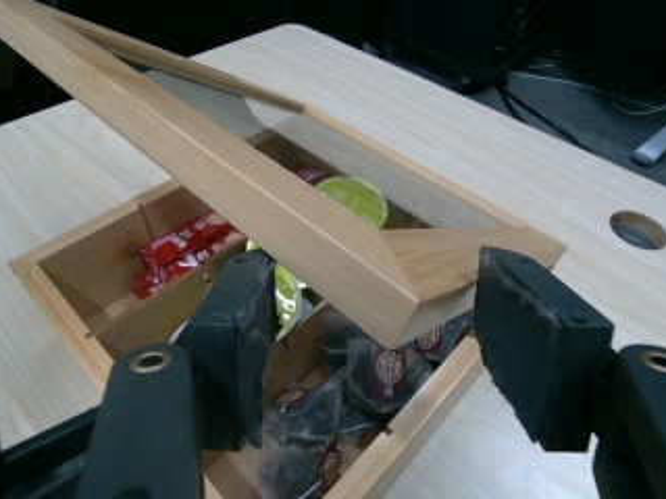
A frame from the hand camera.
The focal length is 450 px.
**Question:** How far is the surface at <86, 302> from the surface at <381, 352> (metres)?
**Answer:** 0.204

**Question:** Is the surface at <521, 452> more in the foreground than the surface at <350, 244>? Write 1 for yes and 0 for no.
**Answer:** 0

**Question:** Guess how far the surface at <381, 352> is from the lens. Report lengths in metres.
**Answer:** 0.226

**Question:** Guess how far the surface at <86, 302> is from the lens. Report lengths in metres.
**Answer:** 0.301

**Question:** What's the distance to the surface at <340, 100> from the camera position (metres)?
**Answer:** 0.534

**Question:** Distance from camera to the surface at <61, 265>: does it exceed 0.55 m? Write 1 for yes and 0 for no.
**Answer:** 0

**Question:** Could you estimate how far the surface at <510, 190> is from the camera (metres)?
**Answer:** 0.434

